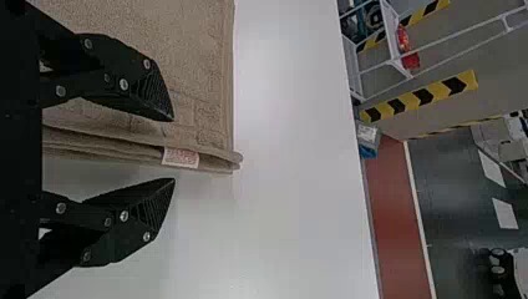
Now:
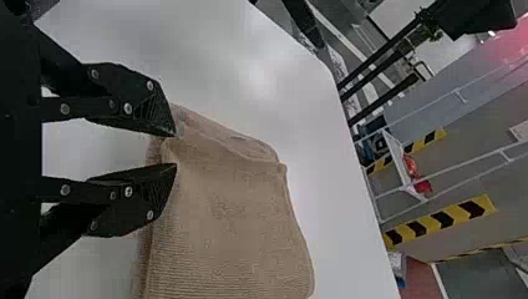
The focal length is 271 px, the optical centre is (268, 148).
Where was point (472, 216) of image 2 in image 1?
[452, 92]
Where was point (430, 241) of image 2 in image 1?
[406, 118]
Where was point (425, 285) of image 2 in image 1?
[394, 158]
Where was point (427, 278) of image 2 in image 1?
[397, 153]
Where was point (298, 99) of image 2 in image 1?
out of view
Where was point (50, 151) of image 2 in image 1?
out of view
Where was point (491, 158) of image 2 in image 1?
[490, 26]
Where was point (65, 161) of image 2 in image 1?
out of view
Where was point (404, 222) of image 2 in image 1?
[386, 100]
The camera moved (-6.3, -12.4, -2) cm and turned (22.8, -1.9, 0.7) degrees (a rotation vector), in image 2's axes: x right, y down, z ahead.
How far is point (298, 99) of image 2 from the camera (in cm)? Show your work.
Match in image 1: out of view, so can't triangulate
Estimated depth ≈ 61.8 cm
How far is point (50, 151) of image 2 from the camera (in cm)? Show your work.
Match in image 1: out of view, so can't triangulate
Estimated depth ≈ 23.9 cm
